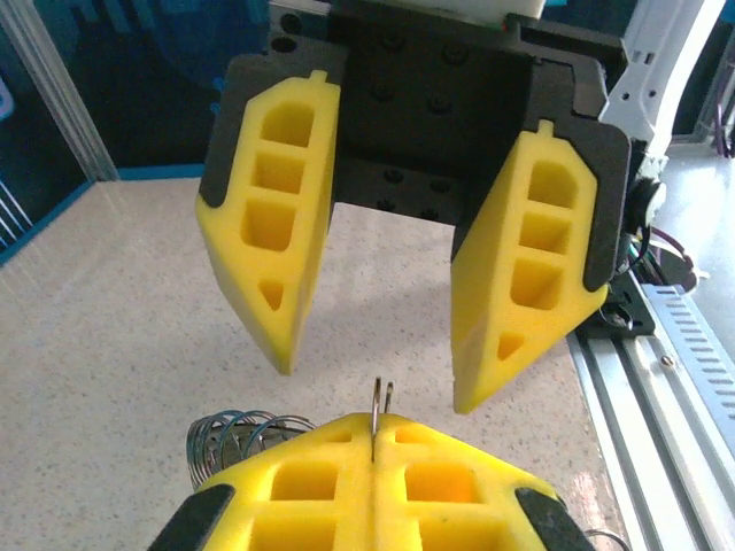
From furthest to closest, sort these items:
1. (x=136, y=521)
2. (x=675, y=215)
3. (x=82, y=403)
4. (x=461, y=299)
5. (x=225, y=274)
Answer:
(x=675, y=215) > (x=82, y=403) > (x=136, y=521) > (x=461, y=299) > (x=225, y=274)

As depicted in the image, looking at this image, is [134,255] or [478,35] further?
[134,255]

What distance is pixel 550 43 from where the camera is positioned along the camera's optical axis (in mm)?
117

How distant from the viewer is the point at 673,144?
671 millimetres

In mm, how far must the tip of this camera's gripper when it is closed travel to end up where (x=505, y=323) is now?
37

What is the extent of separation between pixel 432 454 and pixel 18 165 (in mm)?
835

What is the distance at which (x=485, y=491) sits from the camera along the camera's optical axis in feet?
0.207

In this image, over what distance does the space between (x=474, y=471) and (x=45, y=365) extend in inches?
20.57

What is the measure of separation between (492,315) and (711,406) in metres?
0.365

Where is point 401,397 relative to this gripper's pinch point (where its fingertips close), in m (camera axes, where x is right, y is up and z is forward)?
(0.028, -0.071, 0.291)

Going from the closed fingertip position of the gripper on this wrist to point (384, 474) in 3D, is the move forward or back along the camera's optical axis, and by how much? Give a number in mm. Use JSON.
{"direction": "back", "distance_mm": 27}

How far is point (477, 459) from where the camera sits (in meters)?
0.071

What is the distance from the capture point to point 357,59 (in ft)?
0.380

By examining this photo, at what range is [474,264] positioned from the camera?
0.115m

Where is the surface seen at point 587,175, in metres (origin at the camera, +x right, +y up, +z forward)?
(0.049, 0.022, 0.099)

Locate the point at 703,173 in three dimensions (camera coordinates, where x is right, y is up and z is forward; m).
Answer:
(0.460, 0.138, 0.605)

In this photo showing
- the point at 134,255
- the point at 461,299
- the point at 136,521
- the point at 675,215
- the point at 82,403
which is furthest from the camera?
the point at 134,255

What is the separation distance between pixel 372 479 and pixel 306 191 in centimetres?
5.7

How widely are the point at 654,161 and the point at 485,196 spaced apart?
0.333 metres

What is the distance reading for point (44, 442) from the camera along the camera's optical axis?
1.264 feet

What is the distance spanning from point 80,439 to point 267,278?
0.398m

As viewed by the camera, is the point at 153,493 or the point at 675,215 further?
the point at 675,215

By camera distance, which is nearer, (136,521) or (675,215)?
(136,521)

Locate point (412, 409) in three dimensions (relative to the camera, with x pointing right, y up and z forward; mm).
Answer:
(38, -112, 374)

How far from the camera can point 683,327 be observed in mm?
407

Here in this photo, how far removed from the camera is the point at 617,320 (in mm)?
408

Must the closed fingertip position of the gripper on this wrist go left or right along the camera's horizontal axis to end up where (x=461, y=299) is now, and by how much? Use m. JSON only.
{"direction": "right", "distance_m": 0.024}
